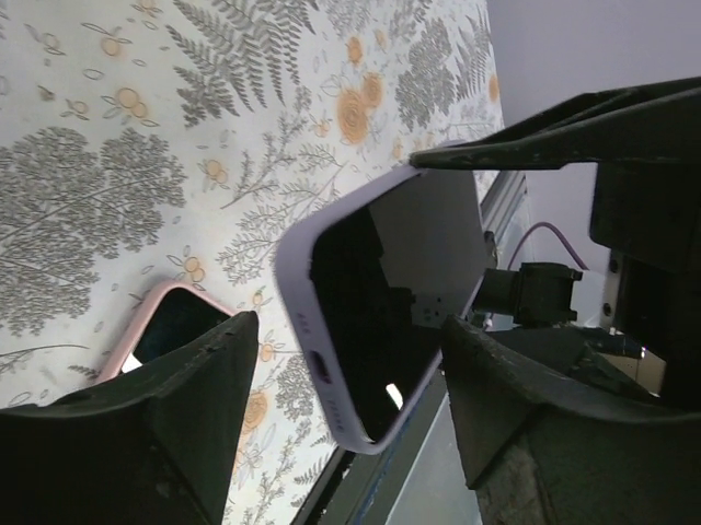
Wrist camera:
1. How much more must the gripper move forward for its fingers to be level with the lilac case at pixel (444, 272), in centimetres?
The lilac case at pixel (444, 272): 3.3 cm.
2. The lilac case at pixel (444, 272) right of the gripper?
yes
